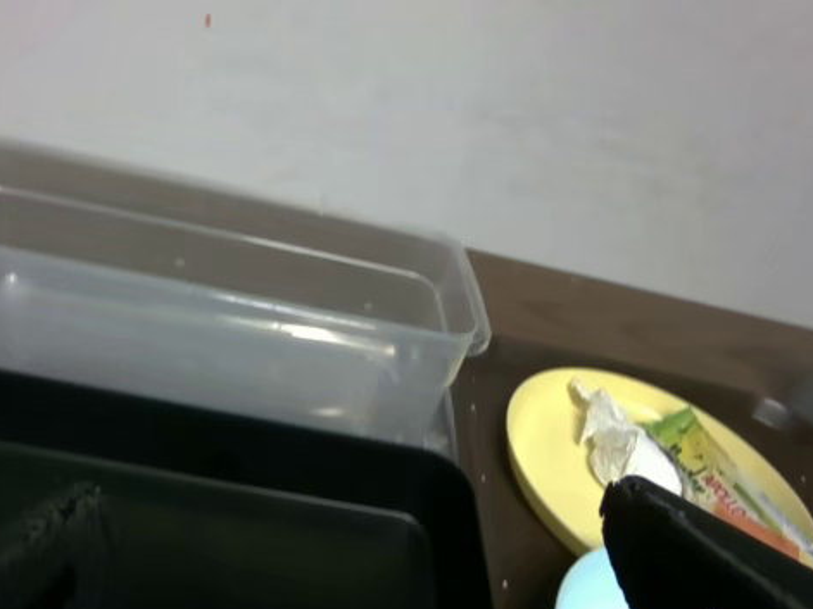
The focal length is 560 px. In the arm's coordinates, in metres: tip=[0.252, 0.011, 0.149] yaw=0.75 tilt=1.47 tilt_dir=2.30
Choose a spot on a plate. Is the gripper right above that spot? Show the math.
Plate: at (560, 485)
Spot straight below the gripper: below the picture
Offset right in the picture ≈ 0.160 m
Offset up in the picture ≈ 0.163 m
Picture right, in the arm's axes = (cos(yaw), sin(yaw)) = (cos(0.75), sin(0.75)) = (0.732, 0.682)
Picture up, in the arm's axes = (-sin(yaw), cos(yaw)) = (-0.682, 0.732)
Move = offset right × picture right + offset up × picture up = 0.160 × (0.732, 0.682) + 0.163 × (-0.682, 0.732) = (0.006, 0.228) m
New position = tip + move = (0.252, 0.011) + (0.006, 0.228) = (0.258, 0.239) m
Distance to move = √(0.006² + 0.228²) = 0.228 m
Lined up (within 0.02 m)? 0.228 ≥ 0.02, so no
